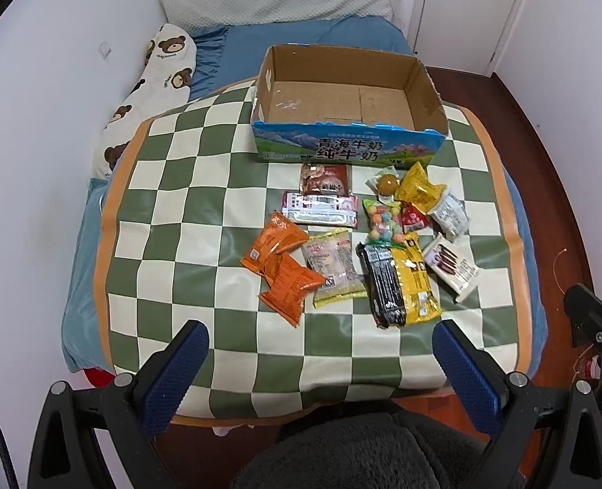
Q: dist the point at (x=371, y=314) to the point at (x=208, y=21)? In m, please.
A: approx. 1.912 metres
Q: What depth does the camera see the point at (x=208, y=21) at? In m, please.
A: approx. 1.256 metres
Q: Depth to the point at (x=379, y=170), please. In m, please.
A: approx. 0.483 metres
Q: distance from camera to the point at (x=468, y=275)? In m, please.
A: approx. 0.411 metres
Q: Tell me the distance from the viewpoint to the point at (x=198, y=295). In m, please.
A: approx. 0.427 metres
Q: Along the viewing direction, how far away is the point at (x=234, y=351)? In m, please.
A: approx. 0.401 metres
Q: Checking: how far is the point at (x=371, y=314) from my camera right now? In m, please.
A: approx. 0.417 metres
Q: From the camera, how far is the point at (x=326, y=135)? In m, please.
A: approx. 0.399 metres
